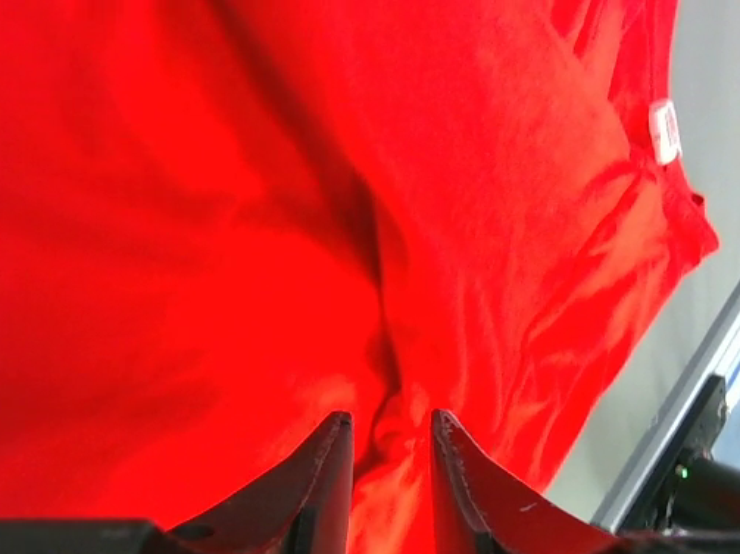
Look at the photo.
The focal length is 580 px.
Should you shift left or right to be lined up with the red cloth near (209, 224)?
Going by the photo, left.
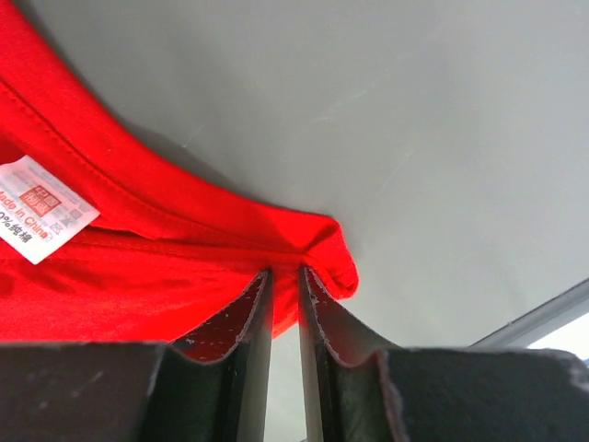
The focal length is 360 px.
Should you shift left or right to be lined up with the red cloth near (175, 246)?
Going by the photo, left.
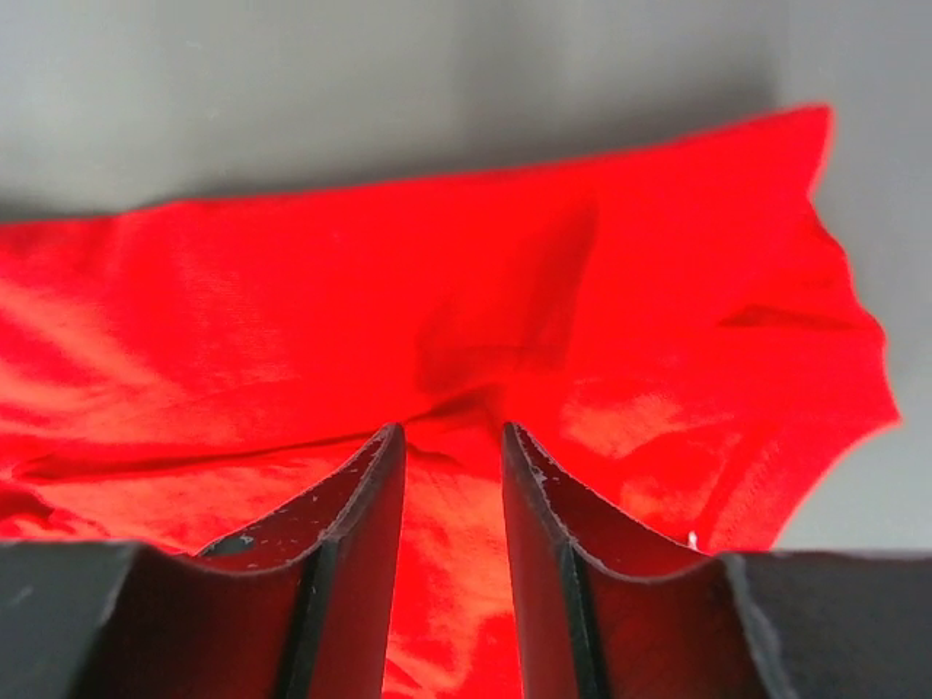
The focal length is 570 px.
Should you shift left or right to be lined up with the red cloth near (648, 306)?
Going by the photo, right.
